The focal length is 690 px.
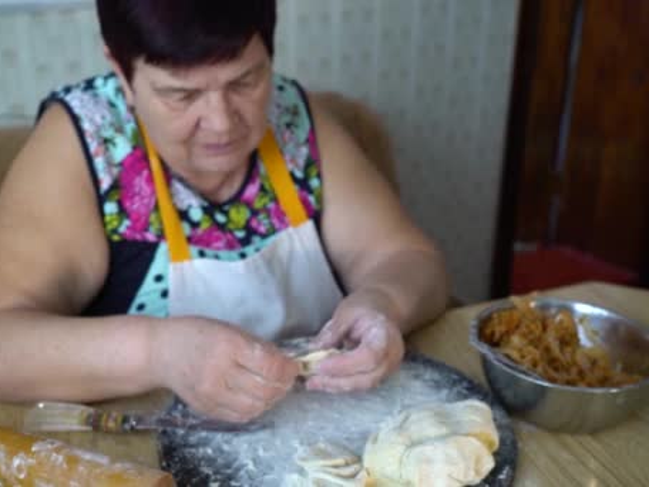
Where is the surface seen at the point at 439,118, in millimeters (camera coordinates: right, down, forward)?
(384, -418, 2312)

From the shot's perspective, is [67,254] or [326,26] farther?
[326,26]

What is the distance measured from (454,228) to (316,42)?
89 cm

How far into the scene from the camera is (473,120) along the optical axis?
2376 millimetres

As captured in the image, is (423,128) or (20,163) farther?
(423,128)

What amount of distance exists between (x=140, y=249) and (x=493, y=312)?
602mm

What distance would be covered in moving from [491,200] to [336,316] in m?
1.63

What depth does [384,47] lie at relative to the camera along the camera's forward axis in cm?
211

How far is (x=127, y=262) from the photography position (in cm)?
119

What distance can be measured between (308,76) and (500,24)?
724mm

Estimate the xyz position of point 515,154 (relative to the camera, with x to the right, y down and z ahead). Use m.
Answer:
(0.69, -0.32, 2.49)

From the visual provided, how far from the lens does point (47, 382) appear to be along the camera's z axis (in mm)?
953

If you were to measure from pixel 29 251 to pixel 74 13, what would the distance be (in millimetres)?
828

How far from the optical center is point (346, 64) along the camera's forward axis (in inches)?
81.0

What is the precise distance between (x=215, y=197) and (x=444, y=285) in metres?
0.45

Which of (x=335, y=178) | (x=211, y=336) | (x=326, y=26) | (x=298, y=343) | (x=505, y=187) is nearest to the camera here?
(x=211, y=336)

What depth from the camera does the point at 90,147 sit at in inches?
45.2

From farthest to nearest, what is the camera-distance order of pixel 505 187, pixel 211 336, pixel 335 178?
pixel 505 187 > pixel 335 178 > pixel 211 336

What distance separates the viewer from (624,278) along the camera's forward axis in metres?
3.17

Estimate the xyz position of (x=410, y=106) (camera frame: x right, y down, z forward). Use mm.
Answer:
(279, -445, 2230)

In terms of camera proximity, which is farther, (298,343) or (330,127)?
(330,127)

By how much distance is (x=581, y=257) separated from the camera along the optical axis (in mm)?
3429

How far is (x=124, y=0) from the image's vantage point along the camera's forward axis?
38.0 inches
